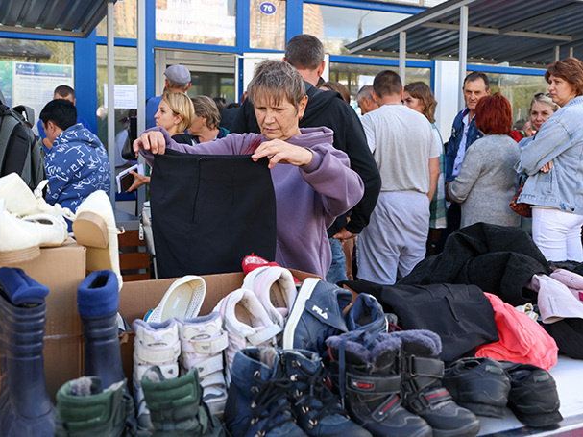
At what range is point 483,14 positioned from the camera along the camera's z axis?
20.0 ft

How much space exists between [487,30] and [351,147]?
181 inches

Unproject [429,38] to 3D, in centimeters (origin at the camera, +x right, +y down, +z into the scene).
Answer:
(160, -208, 702)

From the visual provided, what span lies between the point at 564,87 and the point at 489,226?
2.02 meters

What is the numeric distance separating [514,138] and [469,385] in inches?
156

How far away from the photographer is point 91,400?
104cm

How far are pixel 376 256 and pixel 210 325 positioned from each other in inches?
119

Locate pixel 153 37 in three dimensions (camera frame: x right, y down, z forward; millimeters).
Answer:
(-1812, -2366, 8020)

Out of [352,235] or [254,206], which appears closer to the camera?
[254,206]

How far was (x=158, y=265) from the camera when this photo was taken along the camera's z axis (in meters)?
2.20

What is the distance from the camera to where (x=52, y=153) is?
3956 millimetres

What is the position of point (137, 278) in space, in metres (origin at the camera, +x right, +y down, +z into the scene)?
(-0.95, 0.37, 3.80)

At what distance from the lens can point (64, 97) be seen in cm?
659

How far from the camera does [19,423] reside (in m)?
1.13

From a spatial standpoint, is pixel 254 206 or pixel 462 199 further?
pixel 462 199

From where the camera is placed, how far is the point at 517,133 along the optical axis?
16.3 ft

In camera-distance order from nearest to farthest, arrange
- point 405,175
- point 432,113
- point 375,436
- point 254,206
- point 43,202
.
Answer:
point 375,436, point 43,202, point 254,206, point 405,175, point 432,113

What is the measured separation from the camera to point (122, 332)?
1411 mm

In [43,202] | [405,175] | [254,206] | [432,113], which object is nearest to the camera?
[43,202]

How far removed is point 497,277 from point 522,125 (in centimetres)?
569

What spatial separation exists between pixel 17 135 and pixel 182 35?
226 inches

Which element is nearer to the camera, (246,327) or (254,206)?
(246,327)

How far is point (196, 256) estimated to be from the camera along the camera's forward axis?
6.97ft
